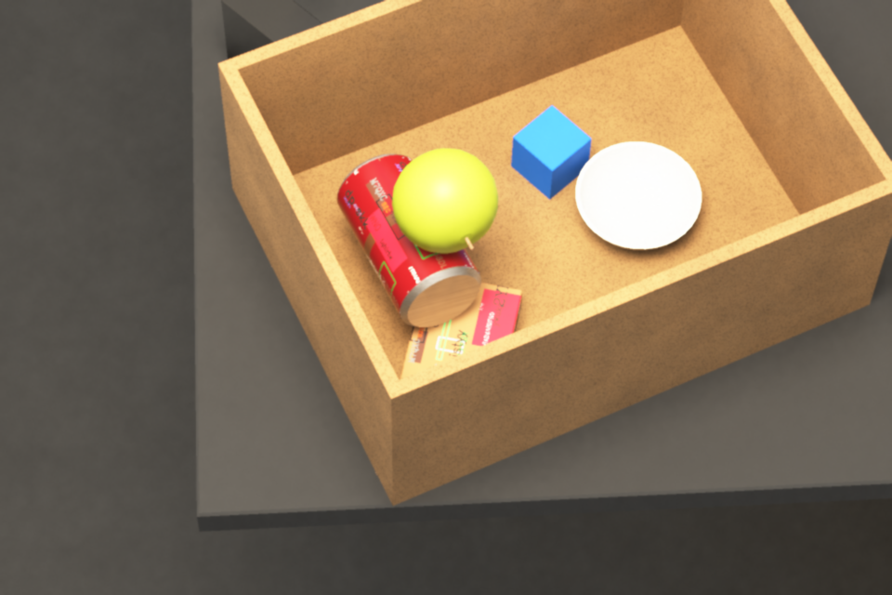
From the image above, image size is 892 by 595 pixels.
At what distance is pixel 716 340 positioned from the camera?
186.3cm

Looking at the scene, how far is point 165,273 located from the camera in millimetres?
2872

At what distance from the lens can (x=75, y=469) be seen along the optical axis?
9.021 feet

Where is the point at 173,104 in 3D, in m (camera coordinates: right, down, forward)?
(-0.321, -0.227, 2.985)

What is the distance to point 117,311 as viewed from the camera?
2.85 metres

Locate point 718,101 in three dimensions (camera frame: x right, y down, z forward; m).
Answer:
(0.217, -0.156, 2.022)

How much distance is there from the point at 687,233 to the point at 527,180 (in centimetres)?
13.2

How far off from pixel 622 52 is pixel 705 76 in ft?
0.23

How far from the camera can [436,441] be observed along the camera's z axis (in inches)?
70.40

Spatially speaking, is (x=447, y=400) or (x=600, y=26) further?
(x=600, y=26)

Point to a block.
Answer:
(550, 152)

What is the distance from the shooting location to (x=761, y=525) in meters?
2.73

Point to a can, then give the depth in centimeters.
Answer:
(396,257), 185.0 centimeters

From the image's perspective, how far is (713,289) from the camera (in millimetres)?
1786

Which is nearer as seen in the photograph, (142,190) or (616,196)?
(616,196)

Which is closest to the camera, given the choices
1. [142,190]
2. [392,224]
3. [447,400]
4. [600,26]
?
[447,400]

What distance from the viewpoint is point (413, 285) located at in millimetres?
1836

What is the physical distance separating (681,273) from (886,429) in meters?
0.24

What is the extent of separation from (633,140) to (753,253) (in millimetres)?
263
